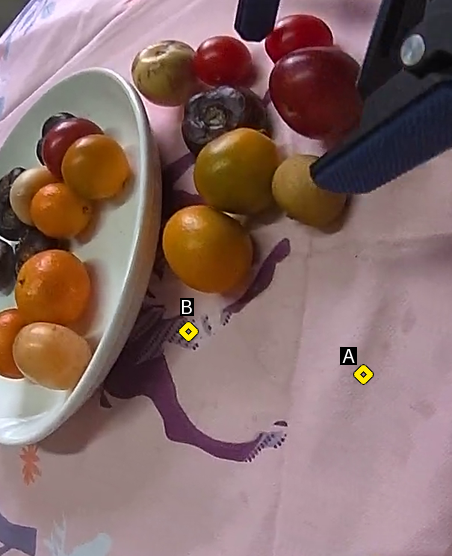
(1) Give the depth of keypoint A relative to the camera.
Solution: about 6.1 in
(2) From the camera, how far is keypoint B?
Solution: about 8.5 in
